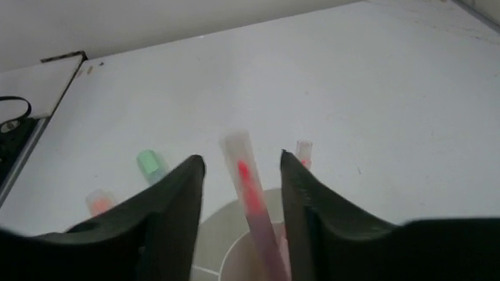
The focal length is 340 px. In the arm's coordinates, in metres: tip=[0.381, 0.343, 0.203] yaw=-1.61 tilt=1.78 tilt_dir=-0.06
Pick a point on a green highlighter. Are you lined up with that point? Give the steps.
Green highlighter: at (152, 165)
Where the gripper would land if it went straight down: (262, 247)
Offset right in the picture ~ -0.138 m
Offset up in the picture ~ 0.172 m
Picture right, in the arm's axes = (cos(yaw), sin(yaw)) = (cos(-1.61), sin(-1.61)) = (-0.039, -0.999)
Picture up, in the arm's axes = (-sin(yaw), cos(yaw)) = (0.999, -0.039)
Move = offset right * picture right + offset up * picture up = -0.138 * (-0.039, -0.999) + 0.172 * (0.999, -0.039) = (0.177, 0.131) m
Goal = tip + move = (0.381, 0.343) + (0.177, 0.131) = (0.558, 0.474) m
Distance to move = sqrt(0.177**2 + 0.131**2) = 0.220 m
Lined up (within 0.02 m)? 0.220 >= 0.02, so no
